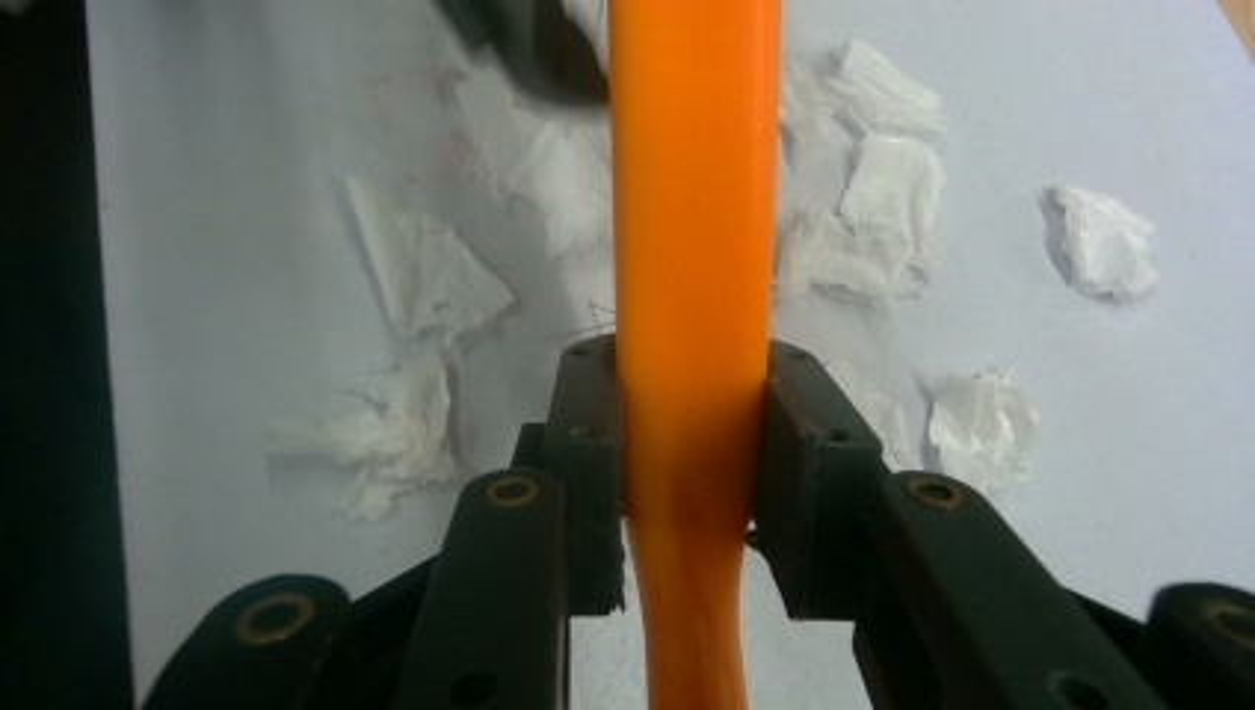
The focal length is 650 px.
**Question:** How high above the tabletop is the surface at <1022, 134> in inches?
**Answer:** It's 0.0 inches up.

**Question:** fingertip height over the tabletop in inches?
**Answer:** I'd estimate 3.7 inches.

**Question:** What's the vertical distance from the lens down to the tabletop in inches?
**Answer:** The camera is at 7.8 inches.

